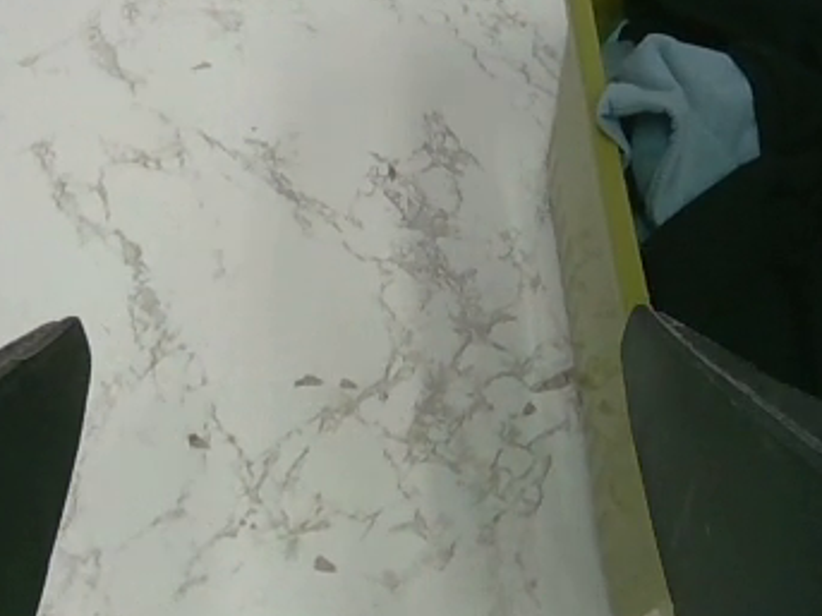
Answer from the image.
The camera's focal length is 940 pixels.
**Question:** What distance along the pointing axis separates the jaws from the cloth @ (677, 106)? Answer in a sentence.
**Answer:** The cloth @ (677, 106) is 18.3 cm ahead.

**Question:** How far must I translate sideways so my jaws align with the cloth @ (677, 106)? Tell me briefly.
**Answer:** 12.2 cm to the right, more or less.

